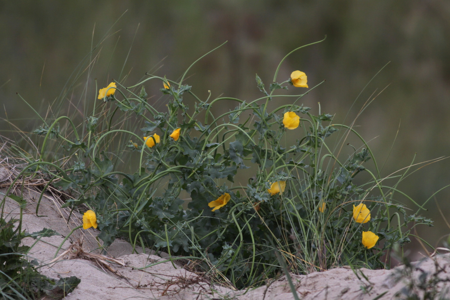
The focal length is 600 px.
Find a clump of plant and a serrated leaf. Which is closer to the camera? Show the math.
Clump of plant: pixel (209, 167), depth ≈ 172.0 cm
Serrated leaf: pixel (43, 233), depth ≈ 138.0 cm
Comparison: 138.0 < 172.0
Closer: serrated leaf
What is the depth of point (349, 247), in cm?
168.7
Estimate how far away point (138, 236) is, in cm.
178.8
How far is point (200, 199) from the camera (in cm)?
174.4
